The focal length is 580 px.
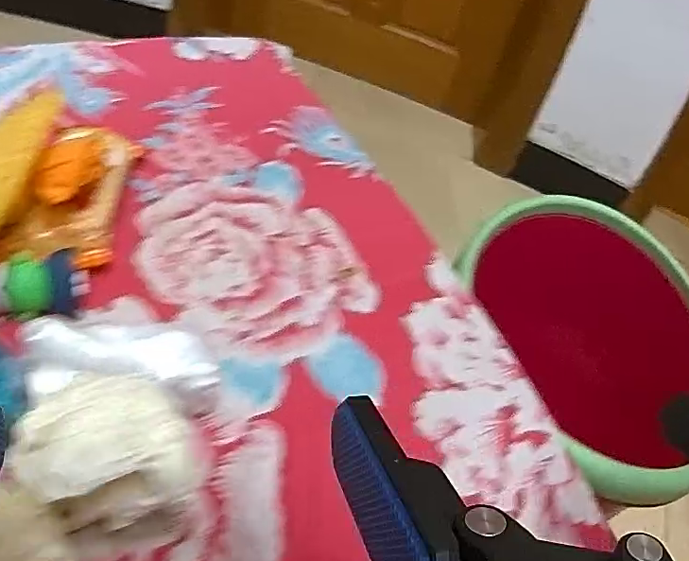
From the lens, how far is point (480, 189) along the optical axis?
1.45 meters

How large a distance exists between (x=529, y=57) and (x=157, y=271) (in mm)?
1287

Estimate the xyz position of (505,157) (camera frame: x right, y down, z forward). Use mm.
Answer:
(436, -310, 1485)

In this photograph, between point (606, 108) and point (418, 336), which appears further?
point (606, 108)

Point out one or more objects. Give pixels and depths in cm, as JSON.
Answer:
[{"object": "orange packet", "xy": [74, 172], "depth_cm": 22.5}, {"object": "red flowered tablecloth", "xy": [263, 134], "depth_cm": 36.0}, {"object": "bin", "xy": [499, 219], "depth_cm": 42.4}, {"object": "white tissue", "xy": [130, 352], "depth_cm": 19.4}, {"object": "crumpled cream paper wad", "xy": [93, 456], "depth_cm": 13.9}]

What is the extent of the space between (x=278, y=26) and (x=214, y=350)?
1527 mm

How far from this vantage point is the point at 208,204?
0.983ft

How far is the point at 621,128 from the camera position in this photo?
1.37m

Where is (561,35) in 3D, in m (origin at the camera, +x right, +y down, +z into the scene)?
(0.549, -0.550, 1.237)

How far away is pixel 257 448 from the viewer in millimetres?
218

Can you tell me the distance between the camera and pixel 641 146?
139.1cm

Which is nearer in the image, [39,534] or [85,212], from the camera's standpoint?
[39,534]

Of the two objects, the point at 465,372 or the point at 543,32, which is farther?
the point at 543,32

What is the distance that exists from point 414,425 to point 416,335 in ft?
0.17

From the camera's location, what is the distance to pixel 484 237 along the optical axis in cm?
40.9

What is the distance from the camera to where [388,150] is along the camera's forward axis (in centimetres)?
143.6

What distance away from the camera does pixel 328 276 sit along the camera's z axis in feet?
0.95

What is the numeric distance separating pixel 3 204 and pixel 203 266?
102mm
